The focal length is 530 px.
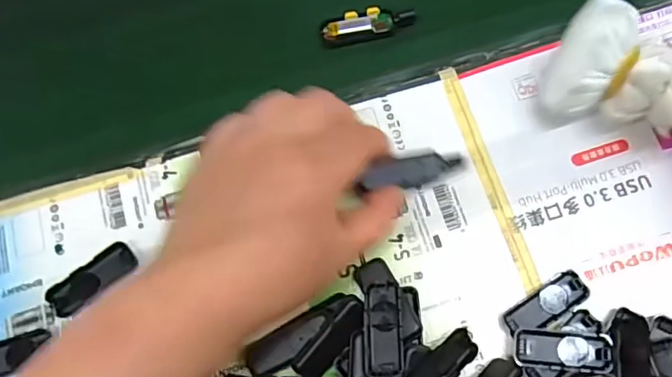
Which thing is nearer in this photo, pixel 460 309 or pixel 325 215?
pixel 325 215

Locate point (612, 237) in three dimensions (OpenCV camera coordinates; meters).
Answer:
(0.149, 0.026, 0.265)

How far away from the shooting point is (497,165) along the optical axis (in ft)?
0.940

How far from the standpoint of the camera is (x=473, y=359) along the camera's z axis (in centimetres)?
25.4

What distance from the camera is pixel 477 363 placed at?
255 millimetres

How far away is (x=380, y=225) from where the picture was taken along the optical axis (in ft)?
0.853

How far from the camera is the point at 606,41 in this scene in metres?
0.243

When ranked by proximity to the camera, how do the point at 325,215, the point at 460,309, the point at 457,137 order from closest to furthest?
the point at 325,215 < the point at 460,309 < the point at 457,137

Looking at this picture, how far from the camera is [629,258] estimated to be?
10.24 inches

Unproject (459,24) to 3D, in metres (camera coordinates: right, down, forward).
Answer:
(0.151, -0.198, 0.631)

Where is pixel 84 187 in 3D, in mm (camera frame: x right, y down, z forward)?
(-138, 0, 314)

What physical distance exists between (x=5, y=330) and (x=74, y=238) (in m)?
0.057

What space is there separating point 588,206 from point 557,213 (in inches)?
0.71

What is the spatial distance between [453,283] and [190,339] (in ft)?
0.441

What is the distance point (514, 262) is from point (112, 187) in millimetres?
225

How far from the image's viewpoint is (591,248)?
26.5 cm

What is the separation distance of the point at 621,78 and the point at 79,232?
0.298 meters

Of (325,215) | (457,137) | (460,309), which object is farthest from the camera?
(457,137)

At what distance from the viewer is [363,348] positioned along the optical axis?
0.827 ft

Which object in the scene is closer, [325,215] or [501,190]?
[325,215]

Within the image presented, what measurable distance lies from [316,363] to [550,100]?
186 millimetres

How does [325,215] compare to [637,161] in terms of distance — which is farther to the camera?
[637,161]

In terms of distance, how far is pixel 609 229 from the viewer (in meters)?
0.267
